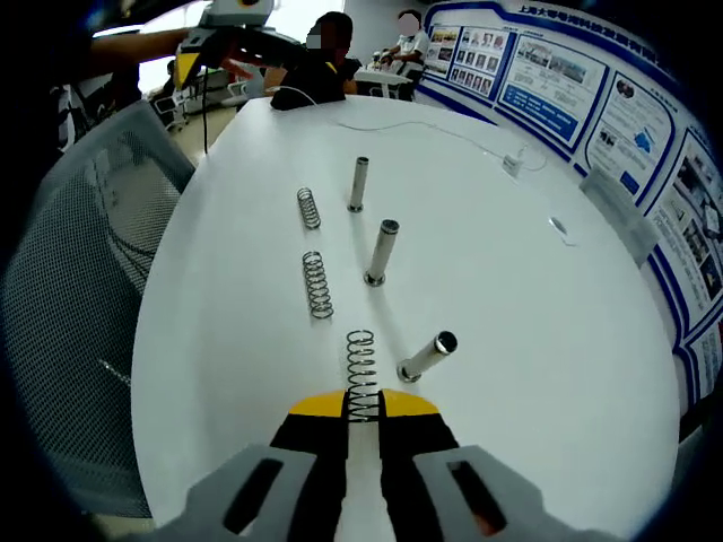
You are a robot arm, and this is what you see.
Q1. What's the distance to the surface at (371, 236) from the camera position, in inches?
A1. about 8.7 in

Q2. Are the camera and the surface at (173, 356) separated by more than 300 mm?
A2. nope

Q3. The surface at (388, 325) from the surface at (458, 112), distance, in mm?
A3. about 3697 mm

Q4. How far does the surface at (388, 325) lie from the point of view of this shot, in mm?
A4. about 170 mm

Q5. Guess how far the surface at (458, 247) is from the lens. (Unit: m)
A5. about 0.232 m

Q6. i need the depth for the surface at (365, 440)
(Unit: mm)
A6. about 121 mm

